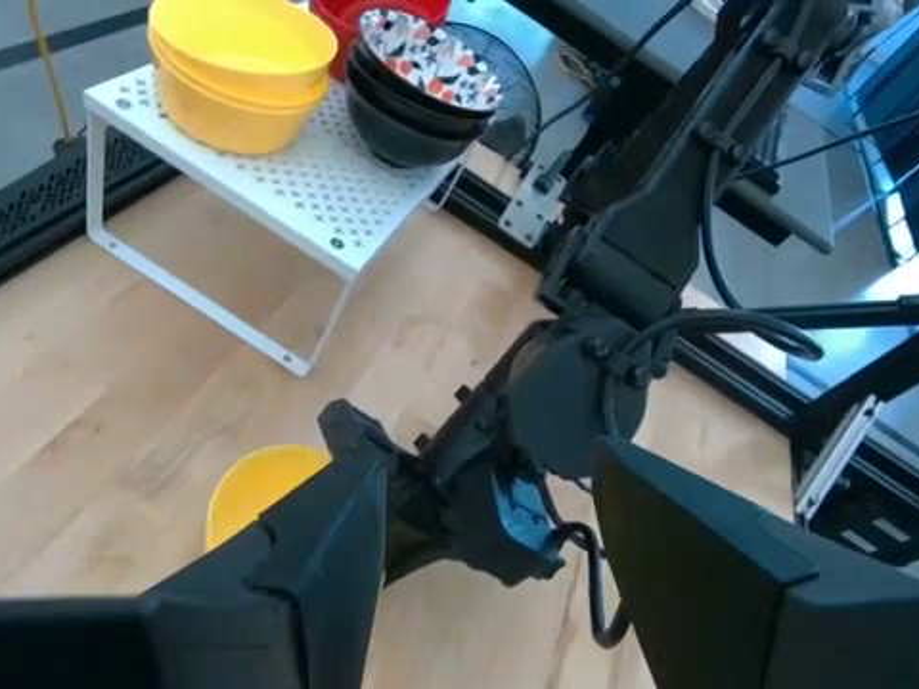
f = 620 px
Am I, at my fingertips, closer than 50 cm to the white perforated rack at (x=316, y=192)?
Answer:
Yes.
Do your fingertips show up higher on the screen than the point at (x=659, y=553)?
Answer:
Yes.
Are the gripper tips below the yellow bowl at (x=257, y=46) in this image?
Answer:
Yes.
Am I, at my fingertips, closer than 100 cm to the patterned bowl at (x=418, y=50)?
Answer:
Yes.
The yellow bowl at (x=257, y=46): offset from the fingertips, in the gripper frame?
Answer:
12.1 cm left, 10.5 cm up, 34.7 cm forward.
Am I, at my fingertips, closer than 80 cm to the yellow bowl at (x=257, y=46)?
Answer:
Yes.
